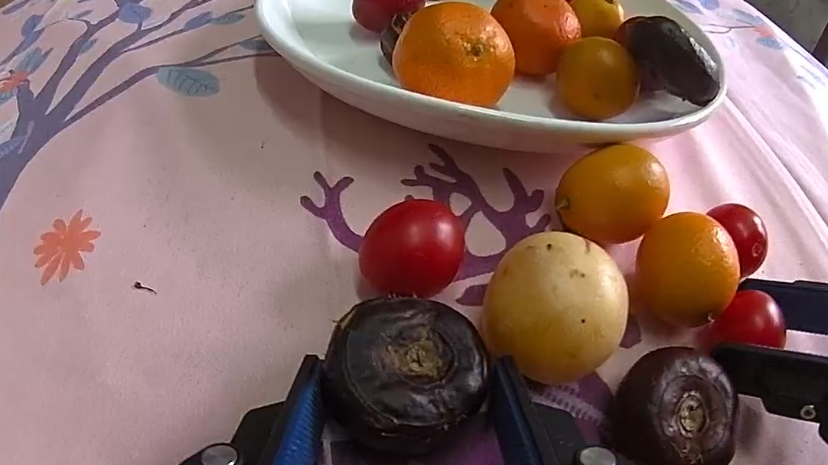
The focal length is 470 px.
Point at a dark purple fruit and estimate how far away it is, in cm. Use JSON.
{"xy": [405, 363], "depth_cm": 10.9}
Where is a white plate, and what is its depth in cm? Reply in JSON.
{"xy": [302, 8], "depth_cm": 23.1}
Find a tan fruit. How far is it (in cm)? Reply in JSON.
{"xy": [558, 294], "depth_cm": 11.1}
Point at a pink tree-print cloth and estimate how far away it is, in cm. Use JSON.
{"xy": [94, 242], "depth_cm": 14.9}
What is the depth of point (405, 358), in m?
0.110
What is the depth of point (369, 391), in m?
0.104
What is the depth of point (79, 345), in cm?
12.5
